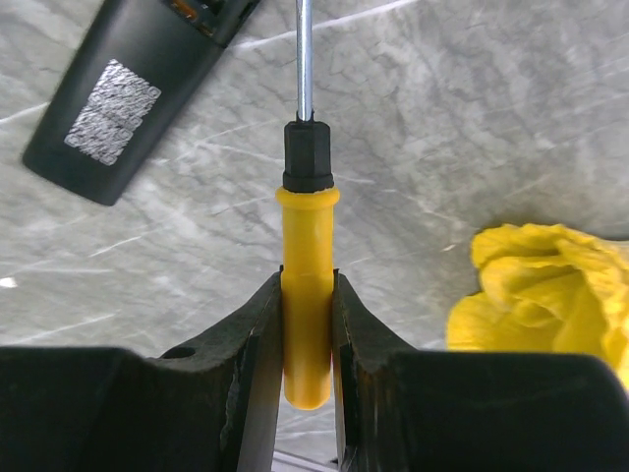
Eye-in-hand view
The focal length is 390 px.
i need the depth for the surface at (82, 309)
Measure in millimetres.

It's roughly 234 millimetres from the lens.

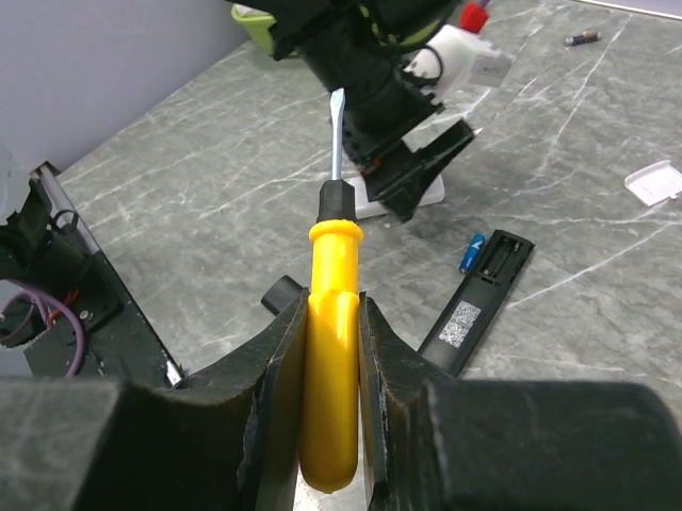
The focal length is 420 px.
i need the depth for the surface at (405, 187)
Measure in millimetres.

It's roughly 381 millimetres from the lens.

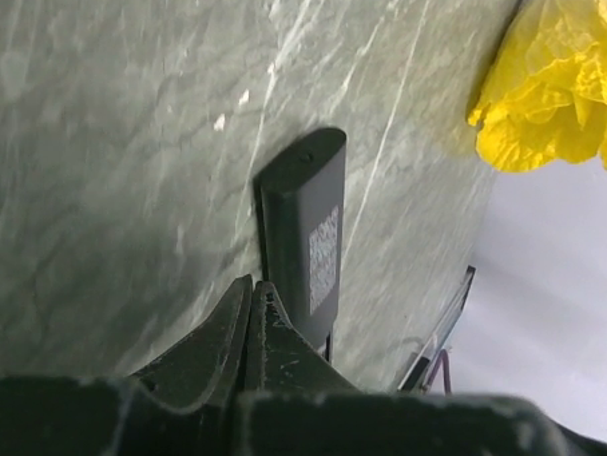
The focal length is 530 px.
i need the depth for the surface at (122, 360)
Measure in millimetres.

It's roughly 131 millimetres from the lens.

